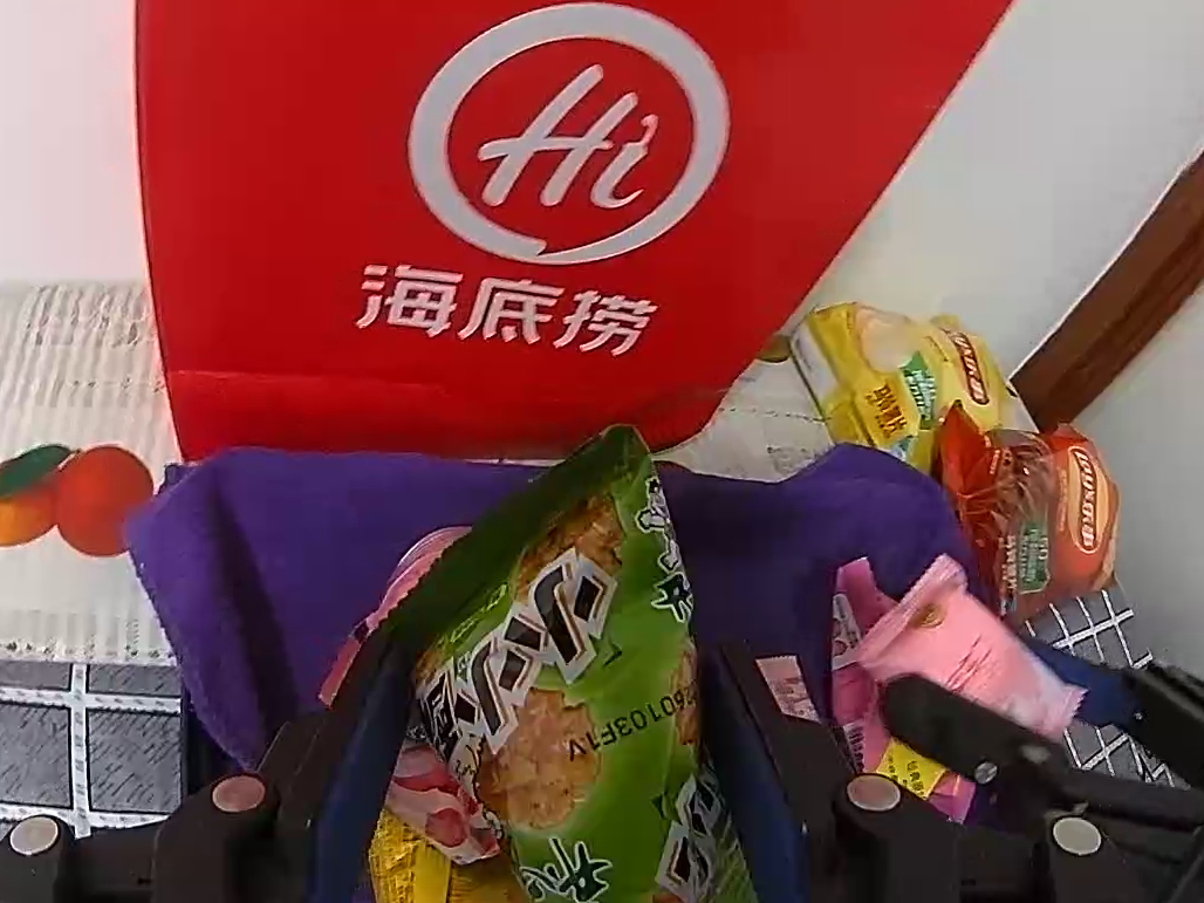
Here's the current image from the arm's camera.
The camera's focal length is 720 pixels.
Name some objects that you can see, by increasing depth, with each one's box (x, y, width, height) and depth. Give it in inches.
1. red snack packet: [936, 405, 181, 215]; 12.9 in
2. yellow snack packet: [792, 303, 233, 169]; 14.2 in

